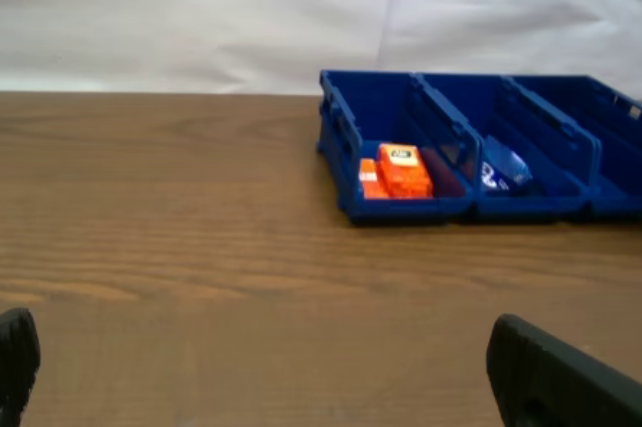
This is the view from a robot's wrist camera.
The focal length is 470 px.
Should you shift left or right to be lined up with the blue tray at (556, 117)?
Right.
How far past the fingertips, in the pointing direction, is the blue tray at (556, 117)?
12.9 inches.
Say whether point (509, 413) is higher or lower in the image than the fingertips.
Lower.
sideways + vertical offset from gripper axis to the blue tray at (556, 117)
Right by 9.6 inches and down by 2.6 inches.
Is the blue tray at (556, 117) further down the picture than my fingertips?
No.
